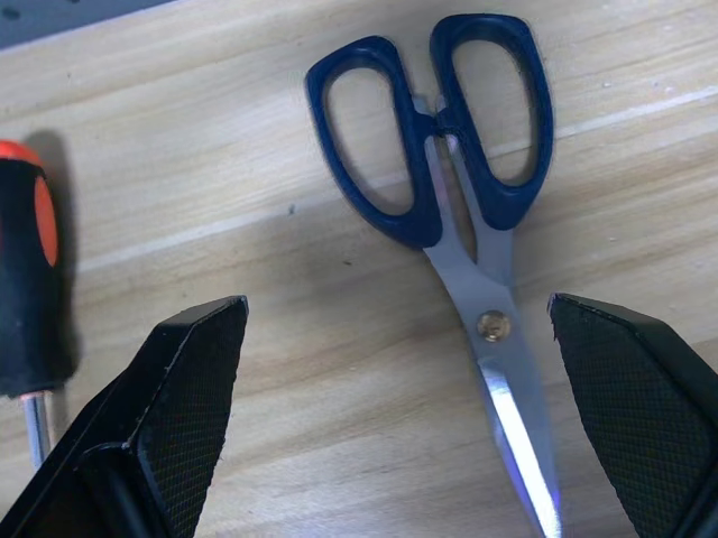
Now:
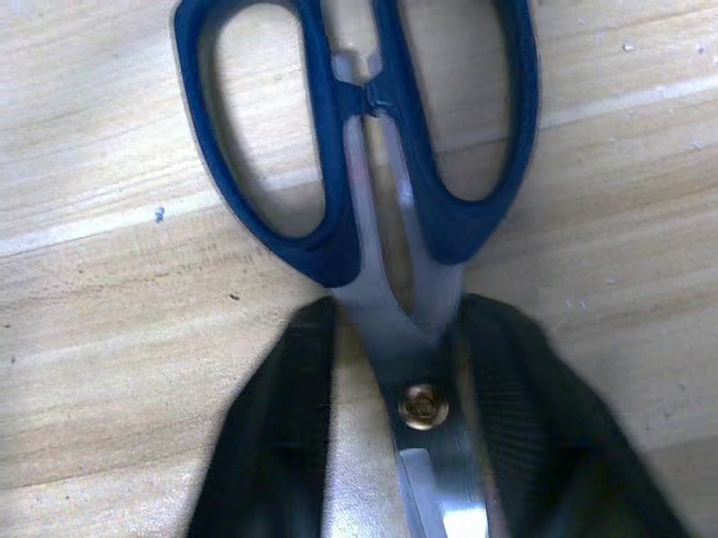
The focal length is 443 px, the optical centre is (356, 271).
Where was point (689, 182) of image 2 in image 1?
[660, 169]
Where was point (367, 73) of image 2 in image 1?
[435, 108]
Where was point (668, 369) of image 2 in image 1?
[660, 297]
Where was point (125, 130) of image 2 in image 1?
[265, 154]
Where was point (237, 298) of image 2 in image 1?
[349, 264]
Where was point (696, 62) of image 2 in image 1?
[653, 91]
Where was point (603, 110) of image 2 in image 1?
[595, 125]
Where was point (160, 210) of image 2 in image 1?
[292, 206]
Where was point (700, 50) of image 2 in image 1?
[655, 84]
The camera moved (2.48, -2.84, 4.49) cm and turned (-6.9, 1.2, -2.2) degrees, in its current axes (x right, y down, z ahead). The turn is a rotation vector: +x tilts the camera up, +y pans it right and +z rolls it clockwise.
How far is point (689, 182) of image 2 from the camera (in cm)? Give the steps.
Same point in image 1: (660, 169)
Lens distortion: small
Without the rotation = (660, 169) rotated by (6.9, -1.2, 2.2) degrees = (661, 125)
Parallax in y = 125 - 182 = -57 px
Pixels from centre = 125 - 271 = -146 px
Depth = (focal length * move down - pixels from centre * move ahead) / parallax = (443 * (-2.84) - (-146) * 4.49) / (-57) = (-1258.12 - (-655.54)) / (-57) = -602.58 / (-57) = 10.6 cm
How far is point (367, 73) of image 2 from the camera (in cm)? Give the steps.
Same point in image 1: (435, 108)
Lens distortion: small
Without the rotation = (435, 108) rotated by (6.9, -1.2, 2.2) degrees = (437, 48)
Parallax in x = 437 - 367 = 70 px
Pixels from centre = 437 - 356 = 81 px
Depth = (focal length * move right - pixels from centre * move ahead) / parallax = (443 * 2.48 - 81 * 4.49) / 70 = (1098.64 - 363.69) / 70 = 734.95 / 70 = 10.5 cm
